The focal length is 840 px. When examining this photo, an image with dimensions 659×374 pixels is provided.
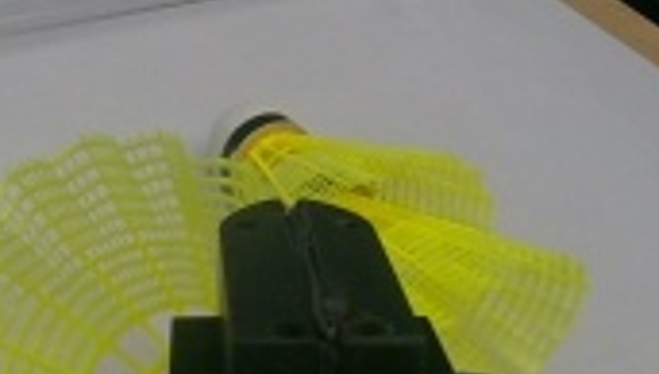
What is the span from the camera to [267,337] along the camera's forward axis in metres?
0.078

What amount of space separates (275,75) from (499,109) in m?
0.094

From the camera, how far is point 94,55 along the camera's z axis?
271 millimetres

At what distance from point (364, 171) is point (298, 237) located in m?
0.098

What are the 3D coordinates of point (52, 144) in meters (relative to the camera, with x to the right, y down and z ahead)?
(-0.081, -0.012, 0.236)

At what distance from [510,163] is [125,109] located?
142 mm

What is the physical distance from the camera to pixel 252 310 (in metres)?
0.082

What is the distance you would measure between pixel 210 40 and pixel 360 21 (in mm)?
75

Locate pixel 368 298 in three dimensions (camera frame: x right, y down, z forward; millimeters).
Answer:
(4, 11, 87)

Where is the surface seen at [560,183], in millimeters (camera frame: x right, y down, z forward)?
(83, -1, 319)

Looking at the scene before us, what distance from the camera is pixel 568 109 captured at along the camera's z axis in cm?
35.8

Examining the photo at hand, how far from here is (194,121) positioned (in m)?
0.266

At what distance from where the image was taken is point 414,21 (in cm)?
36.6

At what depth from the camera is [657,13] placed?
1644 millimetres

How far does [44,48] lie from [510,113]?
179mm

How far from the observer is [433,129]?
314mm

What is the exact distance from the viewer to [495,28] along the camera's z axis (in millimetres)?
386
